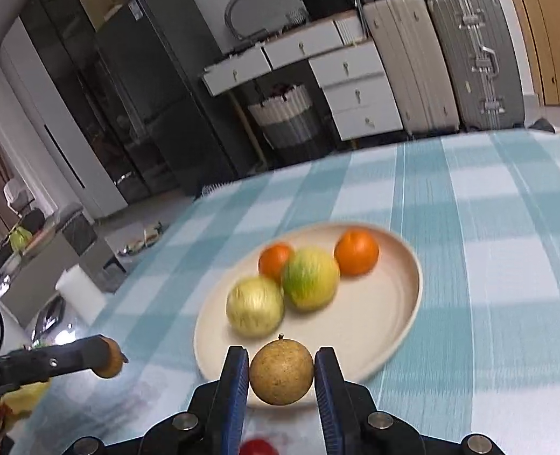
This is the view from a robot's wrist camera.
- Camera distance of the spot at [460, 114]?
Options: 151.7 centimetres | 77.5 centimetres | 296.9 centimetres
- 151.7 centimetres
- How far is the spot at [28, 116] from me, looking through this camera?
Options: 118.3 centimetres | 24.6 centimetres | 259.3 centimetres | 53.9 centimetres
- 259.3 centimetres
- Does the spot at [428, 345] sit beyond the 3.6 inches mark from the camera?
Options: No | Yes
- Yes
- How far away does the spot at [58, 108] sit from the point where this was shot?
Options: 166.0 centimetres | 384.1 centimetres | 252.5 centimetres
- 252.5 centimetres
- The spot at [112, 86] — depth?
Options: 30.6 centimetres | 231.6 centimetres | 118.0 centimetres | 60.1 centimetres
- 231.6 centimetres
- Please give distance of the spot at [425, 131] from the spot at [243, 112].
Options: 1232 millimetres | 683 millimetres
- 1232 millimetres
